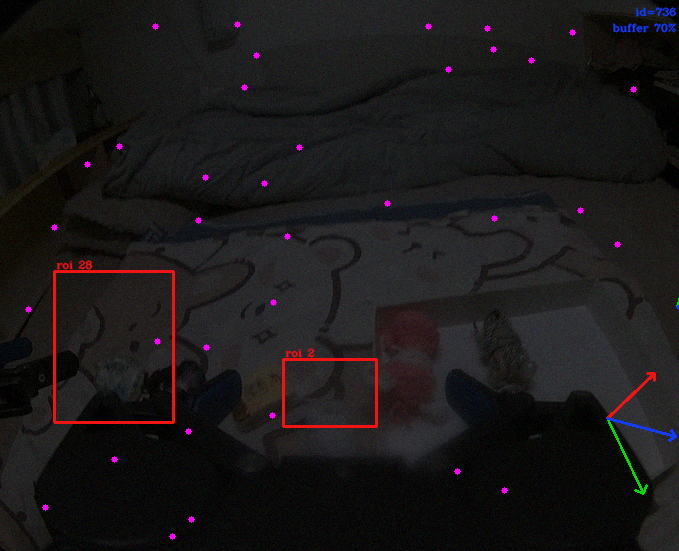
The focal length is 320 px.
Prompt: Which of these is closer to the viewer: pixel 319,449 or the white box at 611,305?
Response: Pixel 319,449

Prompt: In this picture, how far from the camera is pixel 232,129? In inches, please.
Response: 31.0 inches

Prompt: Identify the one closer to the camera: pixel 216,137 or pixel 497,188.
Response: Pixel 497,188

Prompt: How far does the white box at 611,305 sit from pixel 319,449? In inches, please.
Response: 15.3 inches

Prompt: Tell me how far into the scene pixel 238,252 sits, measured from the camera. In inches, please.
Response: 22.4 inches

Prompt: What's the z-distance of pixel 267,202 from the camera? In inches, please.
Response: 29.6 inches

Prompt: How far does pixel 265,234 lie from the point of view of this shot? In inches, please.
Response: 23.2 inches

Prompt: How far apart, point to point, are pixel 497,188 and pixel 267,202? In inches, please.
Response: 22.3 inches

